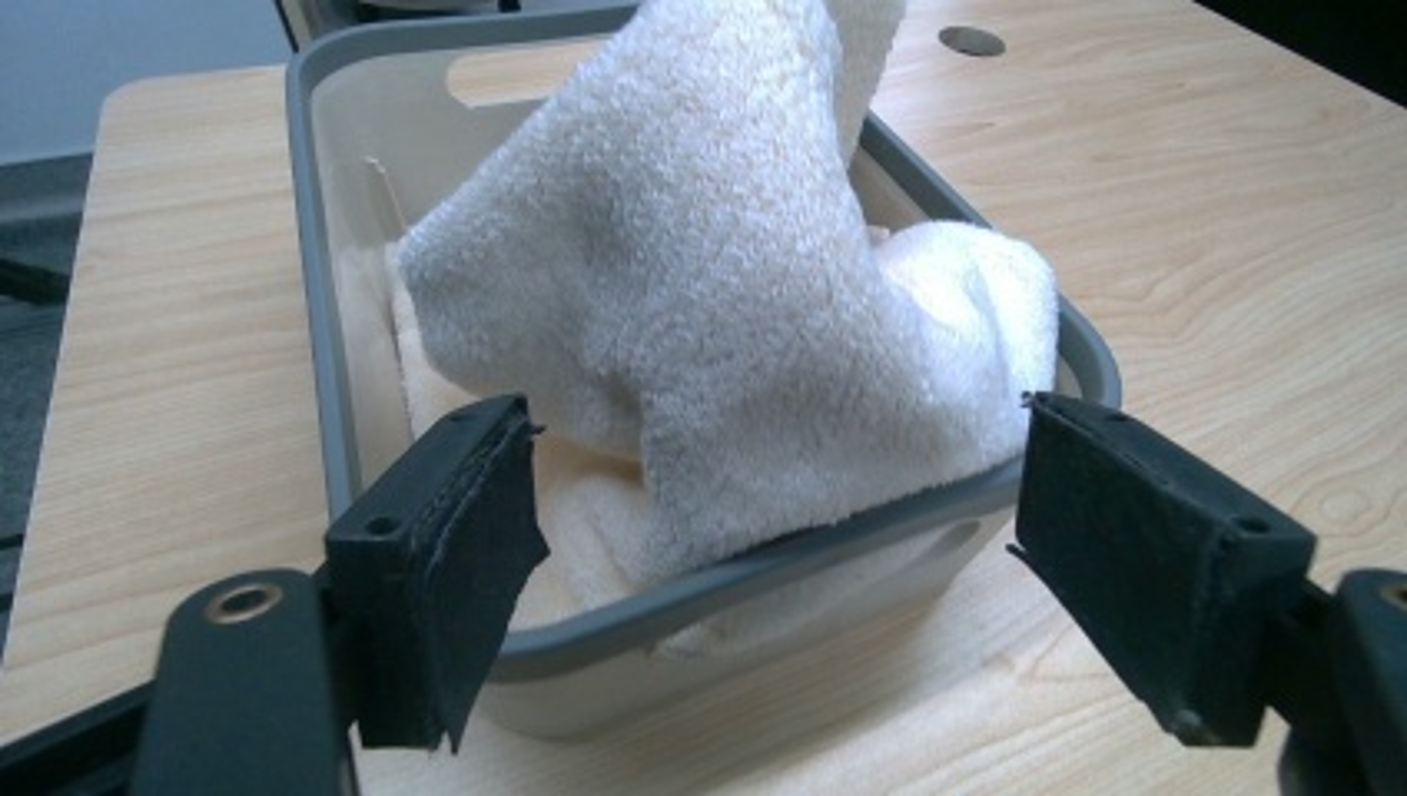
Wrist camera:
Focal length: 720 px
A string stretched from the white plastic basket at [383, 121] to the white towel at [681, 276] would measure 0.246 meters.
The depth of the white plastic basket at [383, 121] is 0.302 meters.
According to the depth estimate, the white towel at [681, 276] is 0.118 meters from the camera.
